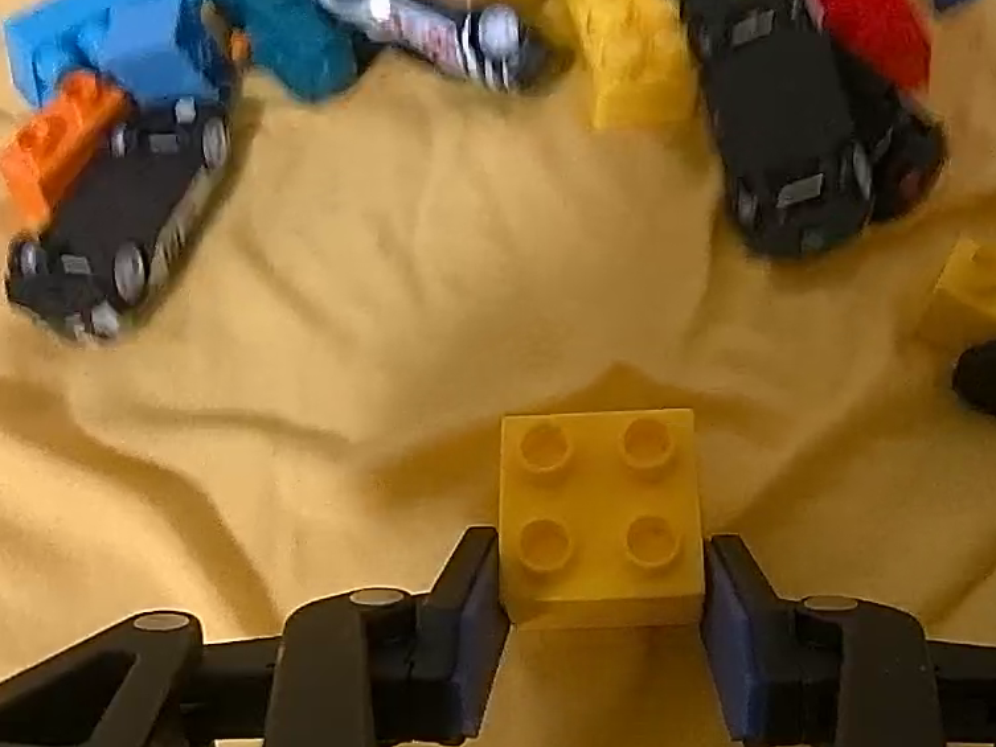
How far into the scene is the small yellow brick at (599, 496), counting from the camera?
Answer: Around 14.5 centimeters.
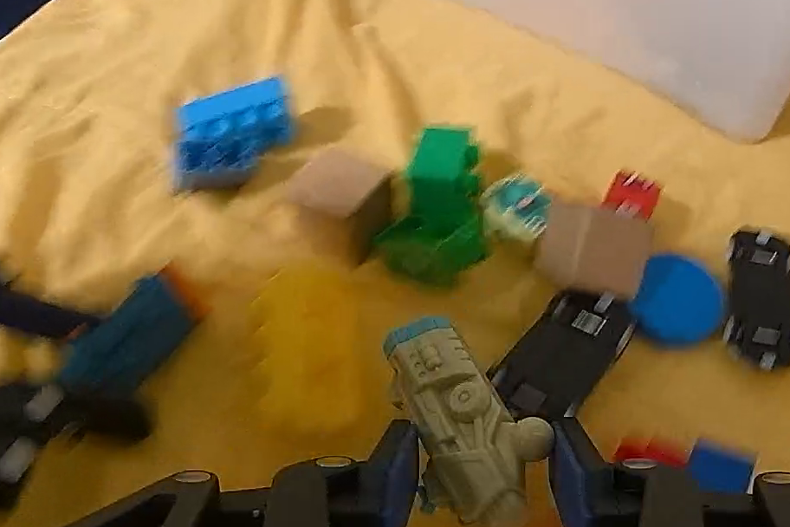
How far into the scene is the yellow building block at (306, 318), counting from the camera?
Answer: Around 19.5 centimeters.
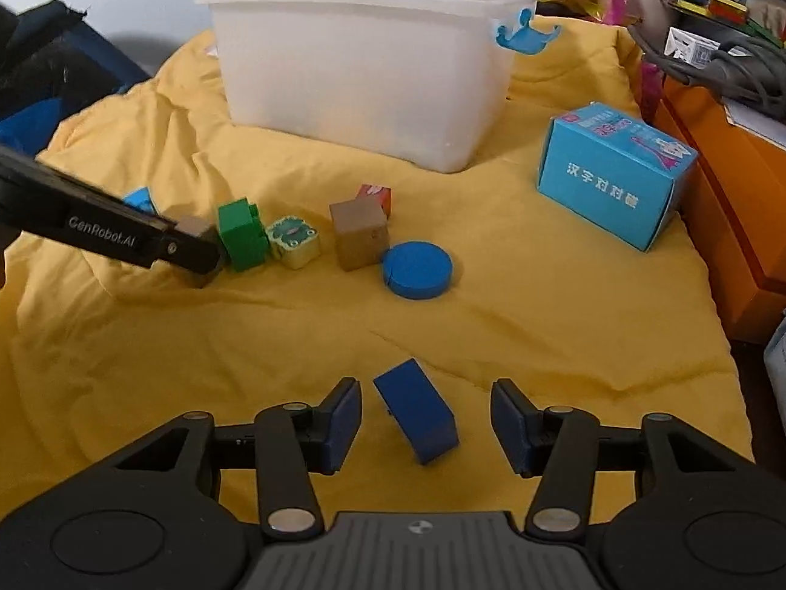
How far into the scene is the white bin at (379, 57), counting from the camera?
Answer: Around 28.6 centimeters.
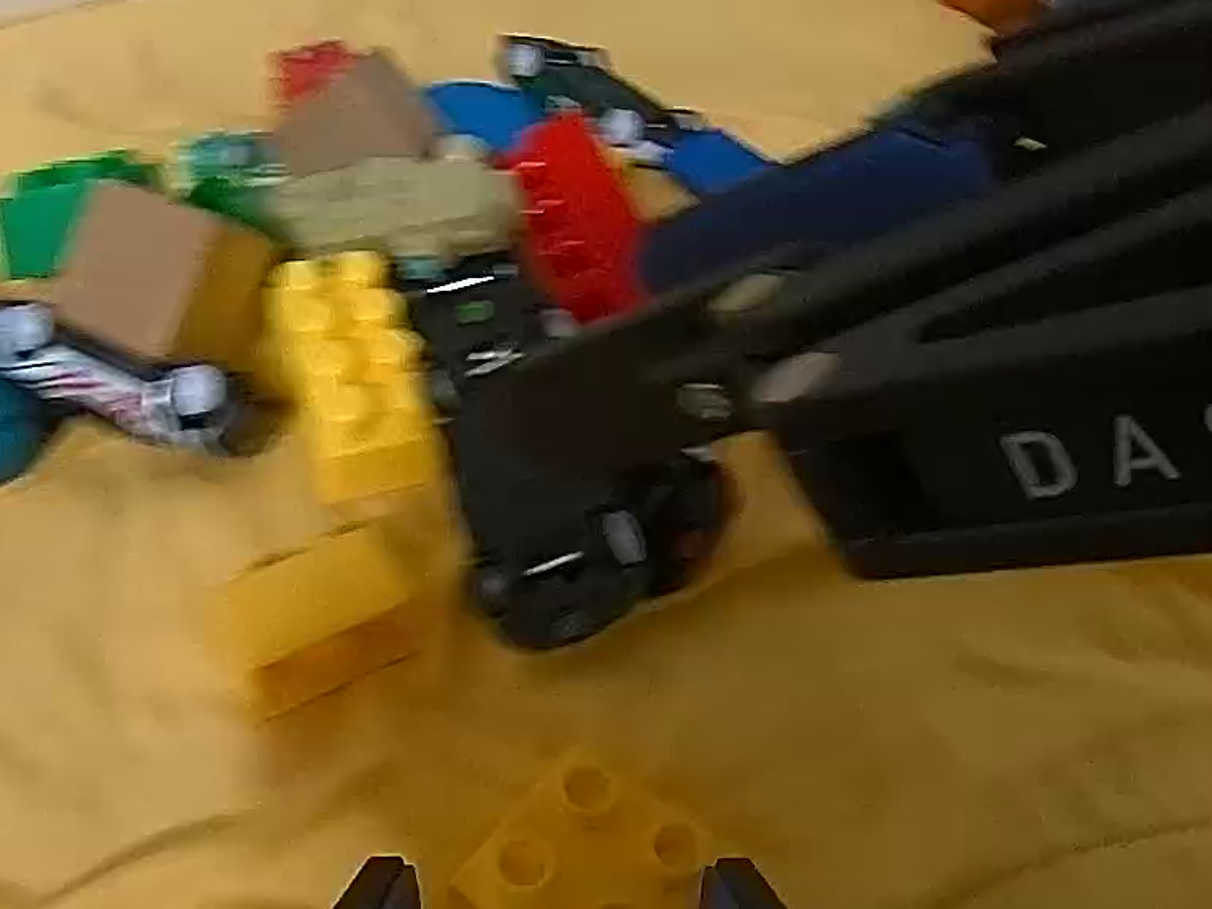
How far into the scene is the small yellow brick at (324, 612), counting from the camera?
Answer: Around 19.4 centimeters.
